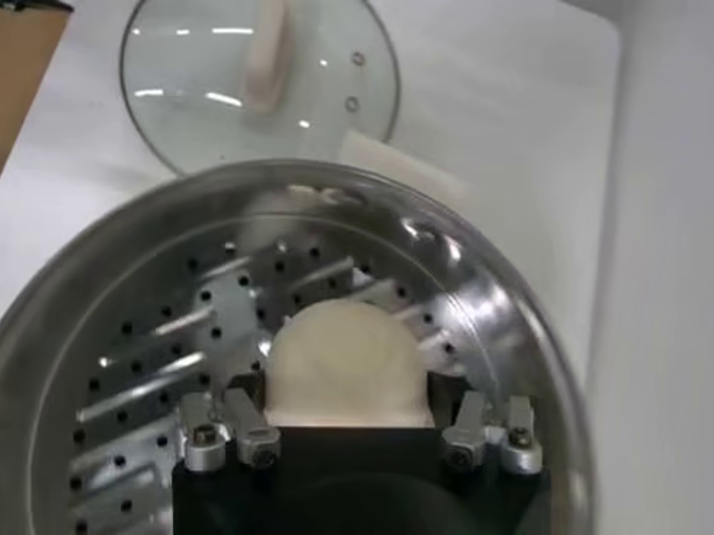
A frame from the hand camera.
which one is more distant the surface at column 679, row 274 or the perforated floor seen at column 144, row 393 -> surface at column 679, row 274
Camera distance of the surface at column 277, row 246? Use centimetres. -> 30.8
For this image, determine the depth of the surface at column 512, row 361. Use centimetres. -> 28.6
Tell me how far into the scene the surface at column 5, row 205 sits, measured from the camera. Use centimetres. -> 41.2
